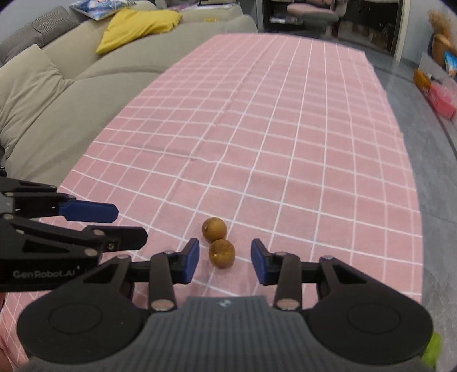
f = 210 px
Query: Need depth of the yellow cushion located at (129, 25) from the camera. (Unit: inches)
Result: roughly 32.3 inches
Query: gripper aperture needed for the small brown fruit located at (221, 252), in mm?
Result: roughly 25 millimeters
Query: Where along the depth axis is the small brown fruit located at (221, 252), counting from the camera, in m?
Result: roughly 0.196 meters
